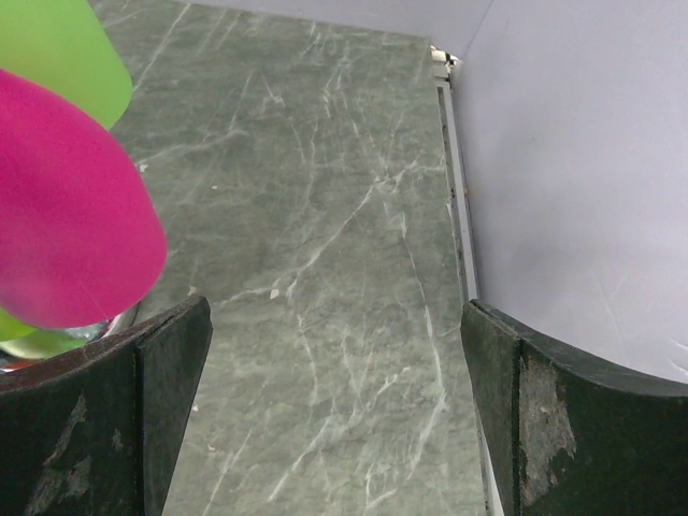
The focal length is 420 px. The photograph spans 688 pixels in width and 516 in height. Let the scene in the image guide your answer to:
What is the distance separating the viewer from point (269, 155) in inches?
18.67

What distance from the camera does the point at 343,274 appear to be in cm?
43.6

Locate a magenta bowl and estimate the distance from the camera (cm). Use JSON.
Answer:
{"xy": [65, 215], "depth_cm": 15.9}

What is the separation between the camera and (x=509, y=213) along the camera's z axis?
1.515 ft

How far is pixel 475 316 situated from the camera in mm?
129

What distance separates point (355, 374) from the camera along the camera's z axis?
399mm

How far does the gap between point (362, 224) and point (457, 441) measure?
0.236 metres

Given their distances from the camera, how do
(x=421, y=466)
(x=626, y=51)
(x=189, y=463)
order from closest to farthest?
(x=626, y=51) < (x=189, y=463) < (x=421, y=466)

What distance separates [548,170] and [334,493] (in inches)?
13.76

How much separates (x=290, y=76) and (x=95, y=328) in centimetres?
35.9

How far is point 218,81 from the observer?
0.501m

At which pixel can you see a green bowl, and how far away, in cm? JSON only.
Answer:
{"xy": [59, 54], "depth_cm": 20.9}

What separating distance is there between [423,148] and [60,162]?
1.392 feet

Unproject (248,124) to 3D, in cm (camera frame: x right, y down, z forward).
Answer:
(-11.9, -15.1, 48.5)

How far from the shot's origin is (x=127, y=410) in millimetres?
95

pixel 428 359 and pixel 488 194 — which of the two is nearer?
pixel 428 359

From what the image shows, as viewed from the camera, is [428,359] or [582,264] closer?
[582,264]

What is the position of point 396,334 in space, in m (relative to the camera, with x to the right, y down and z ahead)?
(0.044, 0.080, 0.422)

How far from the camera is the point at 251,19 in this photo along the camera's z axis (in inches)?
21.54
